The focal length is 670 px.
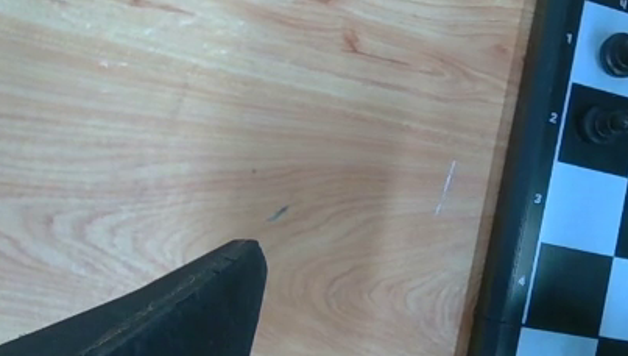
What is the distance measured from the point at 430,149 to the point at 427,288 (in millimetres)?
54

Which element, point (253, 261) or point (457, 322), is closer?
point (253, 261)

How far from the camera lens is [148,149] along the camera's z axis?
0.827 ft

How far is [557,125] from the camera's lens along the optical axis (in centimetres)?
24.5

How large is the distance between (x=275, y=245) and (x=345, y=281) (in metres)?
0.03

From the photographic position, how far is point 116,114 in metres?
0.25

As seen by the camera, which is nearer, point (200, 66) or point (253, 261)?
point (253, 261)

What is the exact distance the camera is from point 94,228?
25.1 centimetres

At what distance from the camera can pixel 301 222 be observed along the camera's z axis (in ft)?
0.84

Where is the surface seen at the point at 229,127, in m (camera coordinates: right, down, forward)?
(-0.029, -0.018, 0.254)

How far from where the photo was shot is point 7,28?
0.25m

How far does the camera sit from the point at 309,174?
0.26 metres

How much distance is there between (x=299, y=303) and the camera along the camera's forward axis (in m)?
0.26

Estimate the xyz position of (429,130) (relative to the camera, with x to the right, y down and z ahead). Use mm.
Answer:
(45, -18, 259)

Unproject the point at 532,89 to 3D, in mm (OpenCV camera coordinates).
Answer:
(83, -34, 247)

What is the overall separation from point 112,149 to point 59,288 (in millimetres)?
50

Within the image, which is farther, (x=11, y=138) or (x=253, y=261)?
(x=11, y=138)

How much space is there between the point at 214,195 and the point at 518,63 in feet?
0.42

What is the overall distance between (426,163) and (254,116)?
66 mm

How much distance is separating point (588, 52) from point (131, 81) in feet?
0.55

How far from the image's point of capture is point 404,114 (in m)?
0.26
